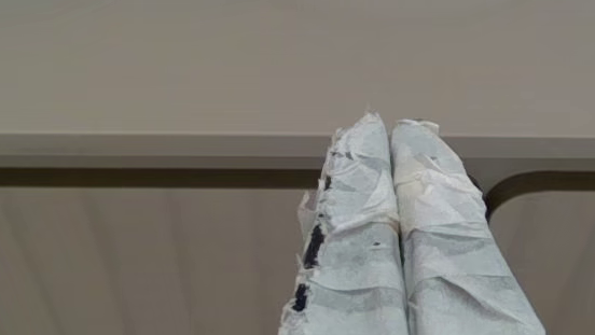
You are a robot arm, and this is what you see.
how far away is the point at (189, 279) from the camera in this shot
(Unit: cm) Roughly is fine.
44 cm
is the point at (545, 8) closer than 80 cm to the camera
Yes
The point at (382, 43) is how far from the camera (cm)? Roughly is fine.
42 cm
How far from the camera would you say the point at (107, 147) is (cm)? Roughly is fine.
37 cm
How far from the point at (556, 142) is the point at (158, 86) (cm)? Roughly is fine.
21 cm
